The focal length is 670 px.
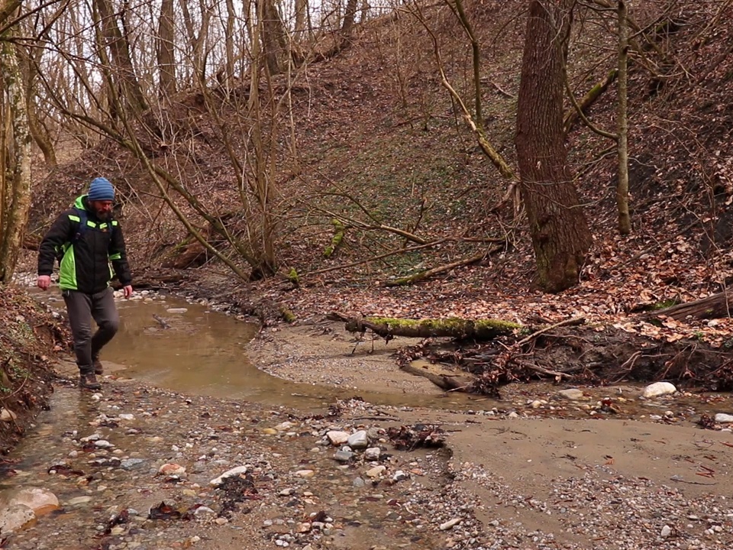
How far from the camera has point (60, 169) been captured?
23410 mm

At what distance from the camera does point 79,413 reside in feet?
19.3

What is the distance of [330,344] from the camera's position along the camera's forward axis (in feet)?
28.9

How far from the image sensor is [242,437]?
5300 mm

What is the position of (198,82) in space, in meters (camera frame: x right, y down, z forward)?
(-3.23, -3.70, 12.86)

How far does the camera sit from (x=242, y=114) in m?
12.8

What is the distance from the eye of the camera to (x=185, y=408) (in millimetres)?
6151

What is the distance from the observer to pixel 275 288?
13014 millimetres

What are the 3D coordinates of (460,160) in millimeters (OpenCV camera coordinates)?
(2336, -2851, 16674)

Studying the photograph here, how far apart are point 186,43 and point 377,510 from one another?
1208cm

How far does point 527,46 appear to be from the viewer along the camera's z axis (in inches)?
408

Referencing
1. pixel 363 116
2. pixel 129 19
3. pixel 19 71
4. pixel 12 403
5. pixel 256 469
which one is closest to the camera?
pixel 256 469

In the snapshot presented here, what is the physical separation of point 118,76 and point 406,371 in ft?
15.3

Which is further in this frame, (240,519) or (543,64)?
(543,64)

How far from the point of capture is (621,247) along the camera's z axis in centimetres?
993

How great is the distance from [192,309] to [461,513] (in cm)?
984

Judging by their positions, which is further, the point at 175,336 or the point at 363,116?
the point at 363,116

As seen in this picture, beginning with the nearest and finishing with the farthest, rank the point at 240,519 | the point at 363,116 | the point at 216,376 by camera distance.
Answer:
the point at 240,519 < the point at 216,376 < the point at 363,116

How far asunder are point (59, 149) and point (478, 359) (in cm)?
3071

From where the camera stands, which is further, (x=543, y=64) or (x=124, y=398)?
(x=543, y=64)

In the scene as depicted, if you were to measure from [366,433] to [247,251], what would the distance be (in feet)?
30.2

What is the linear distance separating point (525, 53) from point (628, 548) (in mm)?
8782

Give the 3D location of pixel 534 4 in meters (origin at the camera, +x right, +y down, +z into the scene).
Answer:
(2.53, -4.08, 10.10)
